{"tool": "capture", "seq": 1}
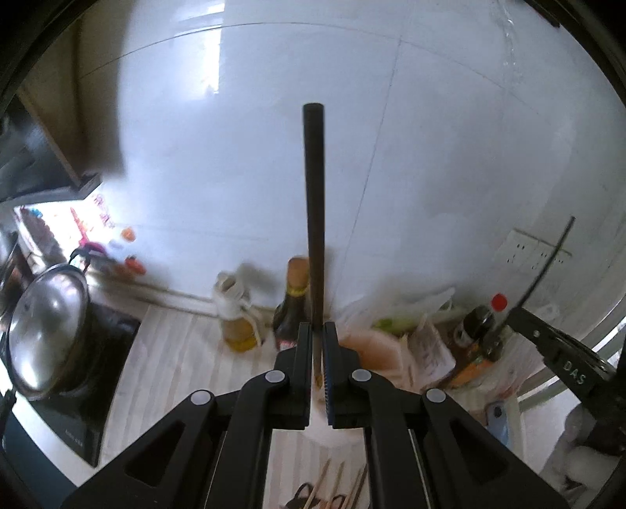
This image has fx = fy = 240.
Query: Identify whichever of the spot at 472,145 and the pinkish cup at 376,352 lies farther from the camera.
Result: the pinkish cup at 376,352
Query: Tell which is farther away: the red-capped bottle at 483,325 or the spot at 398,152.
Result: the red-capped bottle at 483,325
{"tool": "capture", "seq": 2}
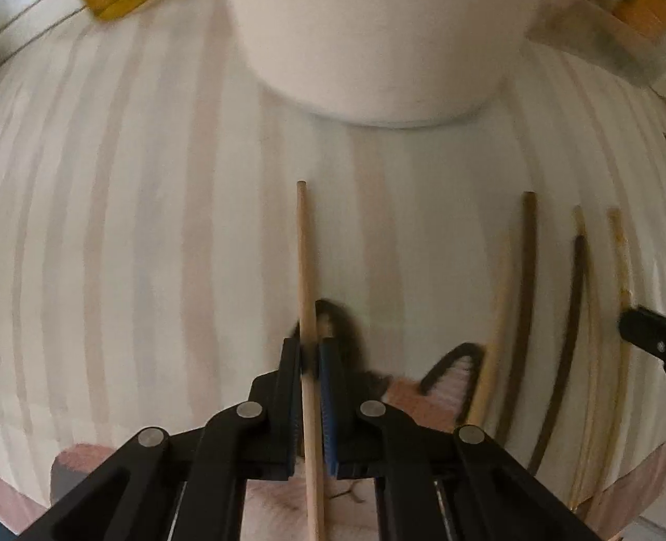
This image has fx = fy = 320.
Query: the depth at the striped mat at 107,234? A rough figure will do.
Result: around 13 centimeters
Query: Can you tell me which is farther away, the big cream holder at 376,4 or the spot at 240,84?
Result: the spot at 240,84
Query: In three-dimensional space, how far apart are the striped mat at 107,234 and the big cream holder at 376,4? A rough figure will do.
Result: around 16 centimeters
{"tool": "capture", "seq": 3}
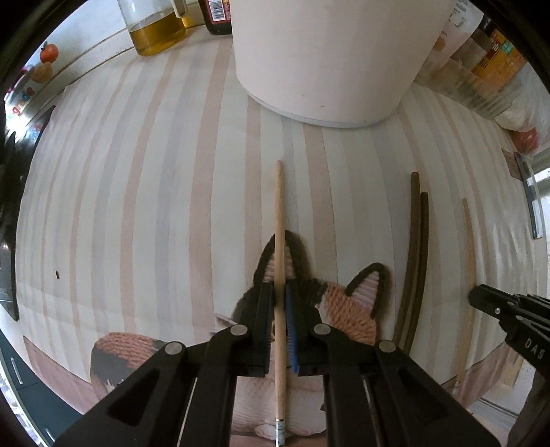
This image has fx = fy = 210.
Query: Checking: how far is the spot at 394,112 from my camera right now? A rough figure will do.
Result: around 15 centimeters
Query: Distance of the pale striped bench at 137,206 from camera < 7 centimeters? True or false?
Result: false
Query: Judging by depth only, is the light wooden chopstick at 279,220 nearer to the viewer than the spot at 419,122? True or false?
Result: true
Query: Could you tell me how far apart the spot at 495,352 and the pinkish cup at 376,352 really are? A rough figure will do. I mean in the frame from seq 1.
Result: around 23 centimeters
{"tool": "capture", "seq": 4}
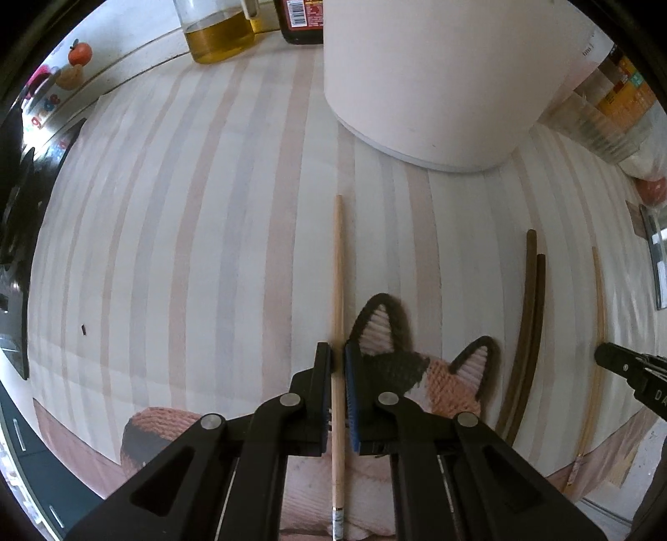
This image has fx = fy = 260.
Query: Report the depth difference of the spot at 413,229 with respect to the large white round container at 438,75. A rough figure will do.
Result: around 5 centimeters
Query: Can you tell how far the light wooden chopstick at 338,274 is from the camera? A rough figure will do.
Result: around 13 centimeters
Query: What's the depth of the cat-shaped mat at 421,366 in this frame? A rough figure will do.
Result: around 12 centimeters
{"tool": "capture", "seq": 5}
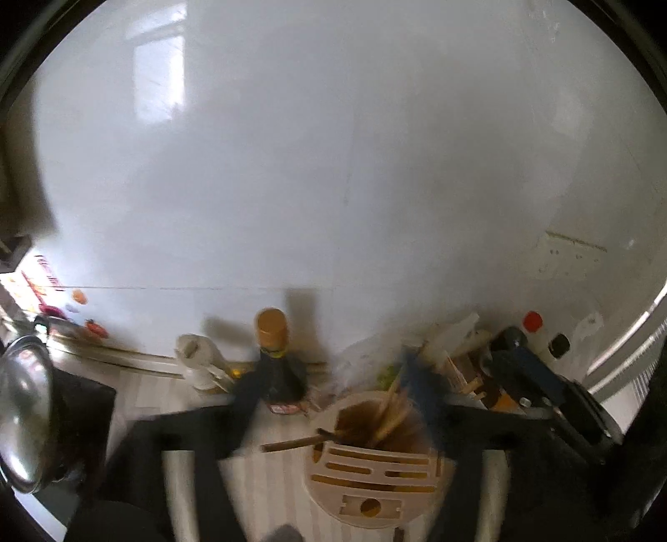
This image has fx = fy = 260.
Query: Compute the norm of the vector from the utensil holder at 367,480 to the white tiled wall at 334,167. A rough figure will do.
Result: around 24 centimeters
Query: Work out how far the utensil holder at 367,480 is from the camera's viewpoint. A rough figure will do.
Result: around 16 centimeters
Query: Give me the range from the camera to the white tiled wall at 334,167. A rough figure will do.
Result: around 16 centimeters
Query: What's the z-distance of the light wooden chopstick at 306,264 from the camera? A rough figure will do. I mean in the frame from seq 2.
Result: around 13 centimeters
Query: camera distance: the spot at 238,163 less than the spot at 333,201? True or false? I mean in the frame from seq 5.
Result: true
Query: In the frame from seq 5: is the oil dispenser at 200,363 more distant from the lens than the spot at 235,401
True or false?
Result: true
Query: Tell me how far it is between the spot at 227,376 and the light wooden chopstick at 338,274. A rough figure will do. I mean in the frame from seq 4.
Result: around 8 centimeters
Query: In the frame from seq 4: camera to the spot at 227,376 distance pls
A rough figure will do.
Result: around 12 centimeters
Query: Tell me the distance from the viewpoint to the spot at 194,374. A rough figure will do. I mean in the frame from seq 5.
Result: around 24 centimeters
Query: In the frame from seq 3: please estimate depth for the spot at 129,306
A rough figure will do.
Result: around 12 centimeters
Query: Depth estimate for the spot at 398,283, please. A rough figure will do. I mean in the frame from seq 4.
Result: around 13 centimeters
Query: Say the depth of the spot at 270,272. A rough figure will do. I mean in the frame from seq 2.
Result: around 13 centimeters
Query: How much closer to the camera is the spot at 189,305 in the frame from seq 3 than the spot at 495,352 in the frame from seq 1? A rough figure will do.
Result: 18 centimeters
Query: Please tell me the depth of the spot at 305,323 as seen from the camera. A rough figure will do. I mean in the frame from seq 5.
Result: around 30 centimeters
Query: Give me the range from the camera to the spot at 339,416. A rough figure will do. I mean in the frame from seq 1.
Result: around 6 centimeters
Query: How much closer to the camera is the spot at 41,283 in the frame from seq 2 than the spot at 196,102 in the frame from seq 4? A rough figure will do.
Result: 3 centimeters
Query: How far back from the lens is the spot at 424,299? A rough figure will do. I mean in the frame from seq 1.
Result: around 37 centimeters
